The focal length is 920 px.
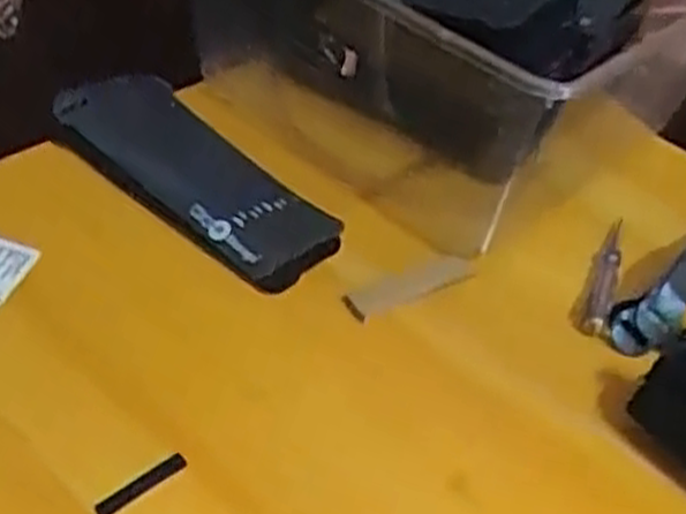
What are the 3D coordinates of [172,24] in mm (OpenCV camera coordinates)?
(-118, -161, 635)

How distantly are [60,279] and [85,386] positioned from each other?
0.083m

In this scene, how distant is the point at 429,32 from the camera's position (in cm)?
47.1

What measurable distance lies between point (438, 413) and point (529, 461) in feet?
0.161

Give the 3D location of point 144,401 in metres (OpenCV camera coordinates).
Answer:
(-0.097, 0.070, 0.447)

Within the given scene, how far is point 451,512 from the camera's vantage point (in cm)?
42.6

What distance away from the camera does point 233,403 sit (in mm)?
453

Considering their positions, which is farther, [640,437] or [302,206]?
[302,206]

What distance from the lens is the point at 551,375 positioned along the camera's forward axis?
50.7 cm

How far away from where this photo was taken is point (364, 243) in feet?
1.882

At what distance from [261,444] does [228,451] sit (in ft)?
0.052

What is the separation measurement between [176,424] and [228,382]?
0.037 m

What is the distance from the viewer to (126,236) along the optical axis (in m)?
0.541

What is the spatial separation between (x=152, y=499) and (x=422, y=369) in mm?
156

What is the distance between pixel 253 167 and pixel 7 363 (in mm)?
207

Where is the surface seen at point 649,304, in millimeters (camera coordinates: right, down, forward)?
(182, 28, 553)

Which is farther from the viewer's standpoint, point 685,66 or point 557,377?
point 685,66

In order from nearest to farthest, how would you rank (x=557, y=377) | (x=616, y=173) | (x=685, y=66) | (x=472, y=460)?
(x=472, y=460)
(x=557, y=377)
(x=616, y=173)
(x=685, y=66)

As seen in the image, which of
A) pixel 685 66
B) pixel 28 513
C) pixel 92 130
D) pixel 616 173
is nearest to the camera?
pixel 28 513

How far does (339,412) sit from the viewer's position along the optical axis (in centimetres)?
45.7

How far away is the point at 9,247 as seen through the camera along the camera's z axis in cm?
50.4

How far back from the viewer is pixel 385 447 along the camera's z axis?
443 millimetres

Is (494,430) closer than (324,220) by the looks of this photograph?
Yes
